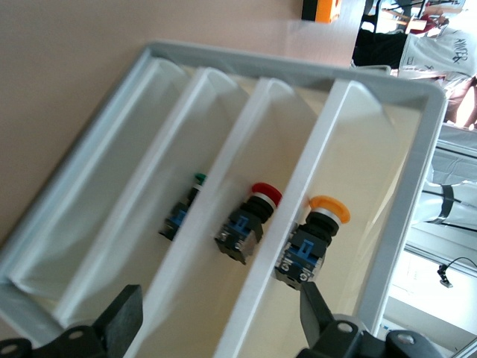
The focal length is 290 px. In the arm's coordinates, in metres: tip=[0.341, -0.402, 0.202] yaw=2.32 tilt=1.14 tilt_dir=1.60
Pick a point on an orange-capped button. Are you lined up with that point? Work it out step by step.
Orange-capped button: pixel (316, 231)
Where the gripper would land if it went straight down: (18, 173)
Offset right in the picture ~ 0.078 m
Offset up in the picture ~ -0.013 m
Picture right, in the arm's axes = (cos(yaw), sin(yaw)) = (cos(2.32), sin(2.32)) = (-0.681, 0.732)
Picture up, in the arm's axes = (-sin(yaw), cos(yaw)) = (-0.732, -0.681)
Move = offset right * picture right + offset up * picture up = 0.078 * (-0.681, 0.732) + (-0.013) * (-0.732, -0.681) = (-0.044, 0.066) m
New position = tip + move = (0.341, -0.402) + (-0.044, 0.066) = (0.297, -0.336) m
Distance to move = sqrt((-0.044)**2 + 0.066**2) = 0.079 m
Lined up (within 0.02 m)? 0.079 >= 0.02, so no
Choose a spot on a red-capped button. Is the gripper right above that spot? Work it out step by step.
Red-capped button: pixel (250, 221)
Where the gripper would land if it went straight down: (18, 173)
Offset right in the picture ~ 0.069 m
Offset up in the picture ~ -0.022 m
Picture right, in the arm's axes = (cos(yaw), sin(yaw)) = (cos(2.32), sin(2.32)) = (-0.681, 0.732)
Picture up, in the arm's axes = (-sin(yaw), cos(yaw)) = (-0.732, -0.681)
Move = offset right * picture right + offset up * picture up = 0.069 * (-0.681, 0.732) + (-0.022) * (-0.732, -0.681) = (-0.031, 0.065) m
New position = tip + move = (0.341, -0.402) + (-0.031, 0.065) = (0.310, -0.337) m
Distance to move = sqrt((-0.031)**2 + 0.065**2) = 0.072 m
Lined up (within 0.02 m)? 0.072 >= 0.02, so no
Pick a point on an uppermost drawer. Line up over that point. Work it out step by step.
Uppermost drawer: pixel (372, 171)
Where the gripper would land if it went straight down: (18, 173)
Offset right in the picture ~ 0.167 m
Offset up in the picture ~ -0.012 m
Picture right, in the arm's axes = (cos(yaw), sin(yaw)) = (cos(2.32), sin(2.32)) = (-0.681, 0.732)
Picture up, in the arm's axes = (-sin(yaw), cos(yaw)) = (-0.732, -0.681)
Move = offset right * picture right + offset up * picture up = 0.167 * (-0.681, 0.732) + (-0.012) * (-0.732, -0.681) = (-0.105, 0.130) m
New position = tip + move = (0.341, -0.402) + (-0.105, 0.130) = (0.236, -0.272) m
Distance to move = sqrt((-0.105)**2 + 0.130**2) = 0.167 m
Already lined up (within 0.02 m)? 0.167 >= 0.02, so no
